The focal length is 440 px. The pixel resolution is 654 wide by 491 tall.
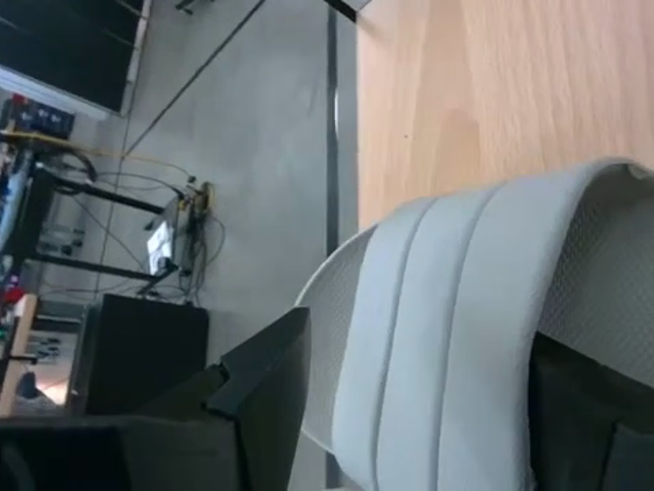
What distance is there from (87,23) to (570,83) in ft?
18.128

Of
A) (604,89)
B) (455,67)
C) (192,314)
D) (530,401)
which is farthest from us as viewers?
(192,314)

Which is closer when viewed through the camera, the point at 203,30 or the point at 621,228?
the point at 621,228

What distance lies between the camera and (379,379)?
111 millimetres

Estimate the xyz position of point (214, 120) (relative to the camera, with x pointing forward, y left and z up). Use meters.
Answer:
(3.072, 0.763, 0.853)

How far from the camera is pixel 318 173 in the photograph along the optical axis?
2012mm

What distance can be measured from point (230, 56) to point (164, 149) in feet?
3.397

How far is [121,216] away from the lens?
378.1 cm

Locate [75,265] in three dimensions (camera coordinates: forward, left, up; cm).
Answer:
(269.8, 148.9, -11.8)

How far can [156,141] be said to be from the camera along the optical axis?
390.2 centimetres

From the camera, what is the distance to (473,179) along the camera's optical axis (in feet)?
0.634

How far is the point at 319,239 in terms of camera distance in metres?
1.900

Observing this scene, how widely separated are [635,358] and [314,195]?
190.9 centimetres

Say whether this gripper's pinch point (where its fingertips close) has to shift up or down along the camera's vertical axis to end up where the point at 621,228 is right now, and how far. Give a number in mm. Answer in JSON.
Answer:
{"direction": "up", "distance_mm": 25}

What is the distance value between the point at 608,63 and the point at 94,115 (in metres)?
5.552

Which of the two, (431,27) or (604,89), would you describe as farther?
(431,27)

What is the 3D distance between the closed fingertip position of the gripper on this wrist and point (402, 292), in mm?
9

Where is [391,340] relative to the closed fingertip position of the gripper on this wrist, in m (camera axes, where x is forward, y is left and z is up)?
(0.003, 0.000, -0.004)

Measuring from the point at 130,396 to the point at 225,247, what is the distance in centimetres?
89.4

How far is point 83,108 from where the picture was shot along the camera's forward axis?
4726mm

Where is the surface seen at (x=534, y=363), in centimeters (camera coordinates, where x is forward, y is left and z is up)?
(7.5, -3.6, -2.1)

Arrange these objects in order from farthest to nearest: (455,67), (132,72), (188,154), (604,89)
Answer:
1. (132,72)
2. (188,154)
3. (455,67)
4. (604,89)

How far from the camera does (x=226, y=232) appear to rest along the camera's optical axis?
2.577 m

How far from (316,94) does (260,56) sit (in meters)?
0.815

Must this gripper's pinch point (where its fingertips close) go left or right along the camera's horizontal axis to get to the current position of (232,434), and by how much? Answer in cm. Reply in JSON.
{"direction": "left", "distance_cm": 2.9}

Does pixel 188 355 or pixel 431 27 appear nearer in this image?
pixel 431 27

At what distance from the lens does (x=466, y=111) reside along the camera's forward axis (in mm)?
206
